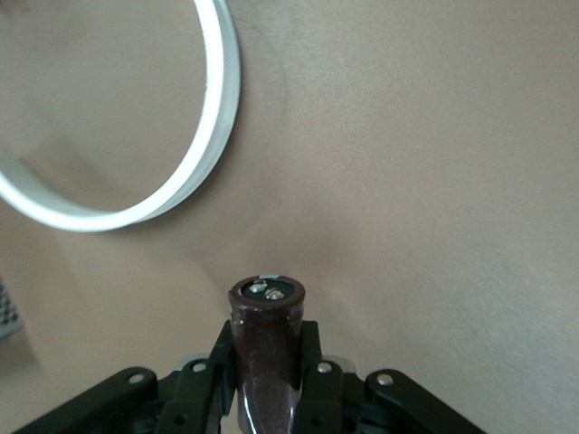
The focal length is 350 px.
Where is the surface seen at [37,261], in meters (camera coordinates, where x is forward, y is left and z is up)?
(0.220, 0.161, -0.026)

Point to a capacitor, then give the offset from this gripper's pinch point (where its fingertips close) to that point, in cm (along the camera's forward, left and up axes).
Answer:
[265,349], offset (-3.8, -0.1, 1.6)

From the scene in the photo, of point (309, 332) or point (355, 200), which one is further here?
point (355, 200)

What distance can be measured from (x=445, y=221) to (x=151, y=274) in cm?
16.5

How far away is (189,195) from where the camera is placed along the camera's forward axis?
19.4 cm

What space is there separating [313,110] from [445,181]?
7.4 centimetres

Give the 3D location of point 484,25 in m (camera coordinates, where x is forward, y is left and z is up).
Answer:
(0.157, -0.087, 0.088)

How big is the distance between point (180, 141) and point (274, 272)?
8.8cm

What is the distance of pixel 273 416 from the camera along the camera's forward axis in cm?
13.4

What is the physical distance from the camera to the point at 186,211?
196mm

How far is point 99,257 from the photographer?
0.211 meters

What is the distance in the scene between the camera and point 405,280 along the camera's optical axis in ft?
0.592

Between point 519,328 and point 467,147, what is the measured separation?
94 mm

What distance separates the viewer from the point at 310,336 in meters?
0.144

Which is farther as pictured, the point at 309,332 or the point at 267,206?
the point at 267,206

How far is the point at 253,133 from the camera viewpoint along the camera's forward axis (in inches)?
7.21

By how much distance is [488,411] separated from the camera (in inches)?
7.19

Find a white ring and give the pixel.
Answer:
(136, 136)

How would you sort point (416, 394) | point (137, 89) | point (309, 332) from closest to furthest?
point (416, 394)
point (309, 332)
point (137, 89)
